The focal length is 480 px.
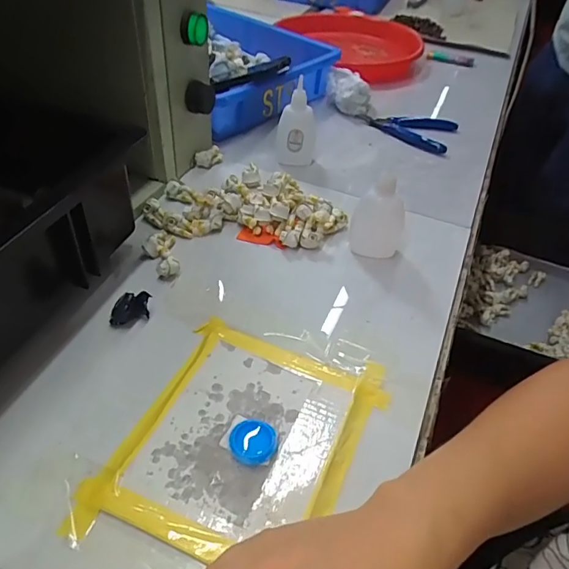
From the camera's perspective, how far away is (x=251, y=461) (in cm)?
29.5

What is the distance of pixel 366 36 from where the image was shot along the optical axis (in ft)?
2.923

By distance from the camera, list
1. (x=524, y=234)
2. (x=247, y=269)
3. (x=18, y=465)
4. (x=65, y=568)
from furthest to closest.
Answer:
(x=524, y=234) > (x=247, y=269) > (x=18, y=465) > (x=65, y=568)

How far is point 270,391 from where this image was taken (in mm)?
334

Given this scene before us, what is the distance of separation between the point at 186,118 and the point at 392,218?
0.237m

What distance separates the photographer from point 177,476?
28.7 cm

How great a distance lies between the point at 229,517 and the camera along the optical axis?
272mm

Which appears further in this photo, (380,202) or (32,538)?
(380,202)

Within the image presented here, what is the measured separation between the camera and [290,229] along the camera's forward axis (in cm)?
44.9

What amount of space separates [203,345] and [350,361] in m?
0.111

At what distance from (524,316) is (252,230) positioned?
506 millimetres

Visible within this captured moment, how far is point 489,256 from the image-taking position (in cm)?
80.7

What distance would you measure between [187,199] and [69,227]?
0.602 ft

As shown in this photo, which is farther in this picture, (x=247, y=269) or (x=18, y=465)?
(x=247, y=269)

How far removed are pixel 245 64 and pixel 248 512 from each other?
0.654 m

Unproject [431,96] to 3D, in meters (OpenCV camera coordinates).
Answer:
(0.244, -0.312, 0.798)

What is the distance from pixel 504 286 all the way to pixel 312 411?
578 mm

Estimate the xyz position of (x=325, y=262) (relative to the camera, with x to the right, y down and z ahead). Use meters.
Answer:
(0.038, -0.020, 0.443)

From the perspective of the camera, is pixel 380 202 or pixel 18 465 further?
pixel 380 202

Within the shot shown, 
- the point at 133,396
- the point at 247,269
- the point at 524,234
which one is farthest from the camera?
the point at 524,234

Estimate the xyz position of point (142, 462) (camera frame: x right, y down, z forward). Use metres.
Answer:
(-0.086, 0.108, 0.291)

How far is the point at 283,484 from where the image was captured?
0.287 metres

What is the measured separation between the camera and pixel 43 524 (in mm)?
266
